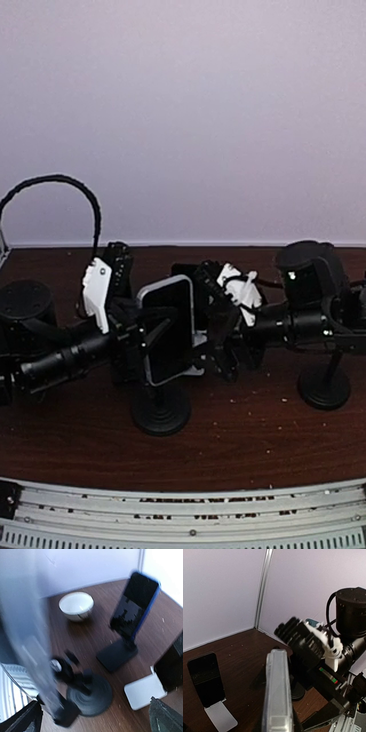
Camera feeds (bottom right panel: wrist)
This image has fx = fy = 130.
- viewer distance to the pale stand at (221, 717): 30.6 cm.
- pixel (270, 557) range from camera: 73.5 cm.
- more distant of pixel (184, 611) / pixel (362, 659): Pixel (362, 659).
